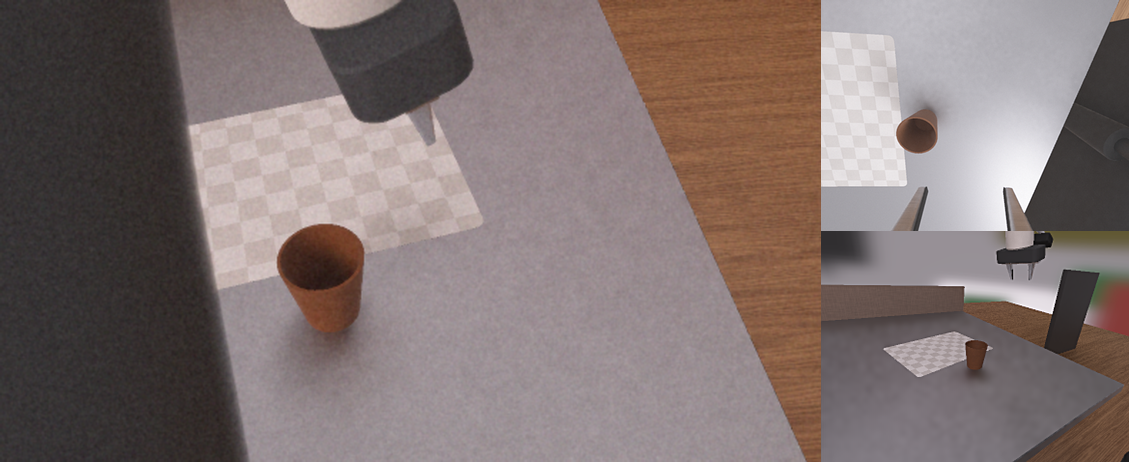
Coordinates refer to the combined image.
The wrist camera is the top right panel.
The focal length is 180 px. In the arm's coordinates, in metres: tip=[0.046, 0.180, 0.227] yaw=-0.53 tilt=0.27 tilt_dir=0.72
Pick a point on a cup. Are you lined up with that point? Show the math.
Cup: pixel (918, 132)
Going straight down, the gripper lands at: (963, 93)
Gap right in the picture: about -0.100 m
Gap up in the picture: about -0.080 m
Picture right, in the arm's axes = (cos(yaw), sin(yaw)) = (cos(-0.53), sin(-0.53)) = (0.863, -0.506)
Picture up, in the arm's axes = (-sin(yaw), cos(yaw)) = (0.506, 0.863)
Move = gap right * picture right + gap up * picture up = -0.100 * (0.863, -0.506) + (-0.080) * (0.506, 0.863) = (-0.127, -0.018) m
Goal = tip + move = (0.046, 0.180) + (-0.127, -0.018) = (-0.081, 0.162) m
Distance to move = sqrt((-0.127)^2 + (-0.018)^2) = 0.128 m
Lined up (within 0.02 m)? 0.128 >= 0.02, so no
